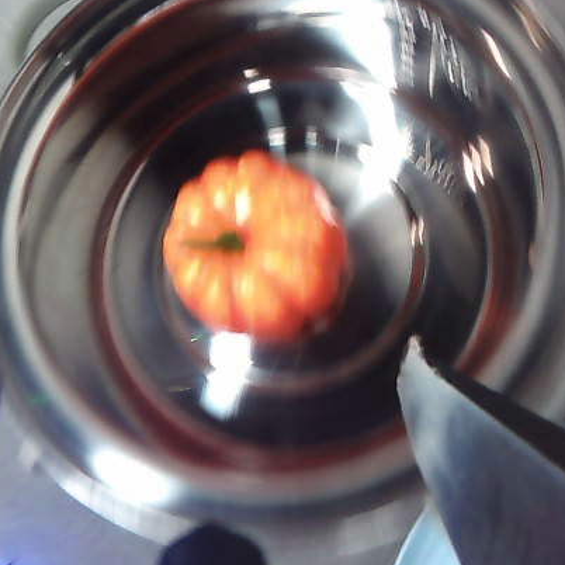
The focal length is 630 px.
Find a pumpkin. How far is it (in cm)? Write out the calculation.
Location: (256, 246)
Endpoints: (167, 225), (348, 265)
Size in the image = sqrt((348 - 167)^2 + (265 - 225)^2) = 185 px
Physical size ≈ 7.8 cm
Depth = focal length * physical size / size in the image = 630 * 7.8 / 185 = 26.6 cm
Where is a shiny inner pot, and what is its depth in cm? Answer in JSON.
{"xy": [31, 184], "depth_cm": 27.0}
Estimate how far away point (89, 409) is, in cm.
23.6
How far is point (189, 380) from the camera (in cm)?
30.3
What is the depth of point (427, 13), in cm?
25.2
